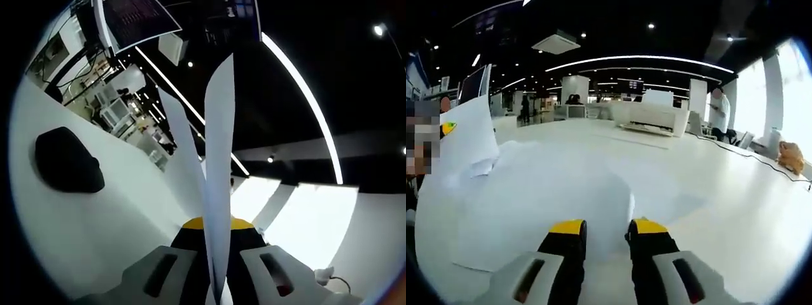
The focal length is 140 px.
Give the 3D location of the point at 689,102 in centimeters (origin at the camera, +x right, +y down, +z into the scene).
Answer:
(303.8, -188.1, 445.5)

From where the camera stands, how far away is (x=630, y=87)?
2972 mm

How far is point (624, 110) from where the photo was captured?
2.429ft

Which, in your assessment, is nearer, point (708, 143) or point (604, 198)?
point (604, 198)

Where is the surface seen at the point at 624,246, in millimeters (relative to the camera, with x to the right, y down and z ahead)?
(13, 77, 96)

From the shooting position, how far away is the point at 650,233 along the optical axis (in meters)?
0.079

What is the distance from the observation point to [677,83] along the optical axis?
4.648 m

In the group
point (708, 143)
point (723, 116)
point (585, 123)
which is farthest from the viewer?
point (723, 116)

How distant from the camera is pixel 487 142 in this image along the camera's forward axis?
0.187m

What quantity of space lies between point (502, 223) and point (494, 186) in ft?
0.258

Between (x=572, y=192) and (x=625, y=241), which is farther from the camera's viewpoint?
(x=572, y=192)

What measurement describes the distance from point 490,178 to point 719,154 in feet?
2.175

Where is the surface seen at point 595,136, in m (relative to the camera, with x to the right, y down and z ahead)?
(-0.048, -0.058, 0.506)

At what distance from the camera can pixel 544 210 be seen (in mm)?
129

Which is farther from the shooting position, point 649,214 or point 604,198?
point 604,198

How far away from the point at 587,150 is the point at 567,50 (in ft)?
12.441

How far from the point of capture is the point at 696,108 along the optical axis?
4.375 metres

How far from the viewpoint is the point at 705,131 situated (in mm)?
2169

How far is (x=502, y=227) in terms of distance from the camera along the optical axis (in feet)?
0.292

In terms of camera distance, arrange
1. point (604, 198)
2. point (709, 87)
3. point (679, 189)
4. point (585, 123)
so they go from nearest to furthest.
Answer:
point (604, 198) → point (679, 189) → point (585, 123) → point (709, 87)

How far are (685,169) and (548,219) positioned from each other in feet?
0.889

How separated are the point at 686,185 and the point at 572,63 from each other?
5.194 metres

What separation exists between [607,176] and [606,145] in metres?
0.193
